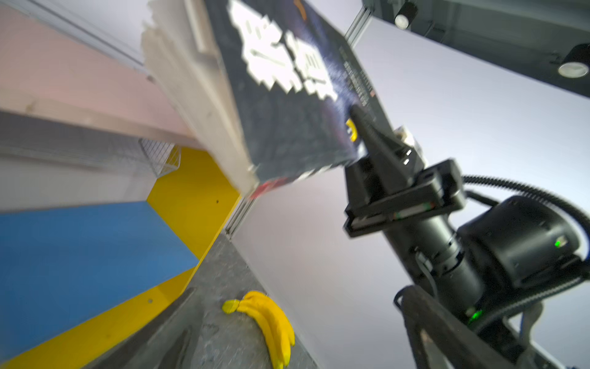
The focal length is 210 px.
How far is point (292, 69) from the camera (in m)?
0.134
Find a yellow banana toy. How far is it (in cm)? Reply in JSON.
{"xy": [257, 304], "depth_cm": 58.0}
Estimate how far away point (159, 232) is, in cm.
44.9
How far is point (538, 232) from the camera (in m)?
0.166
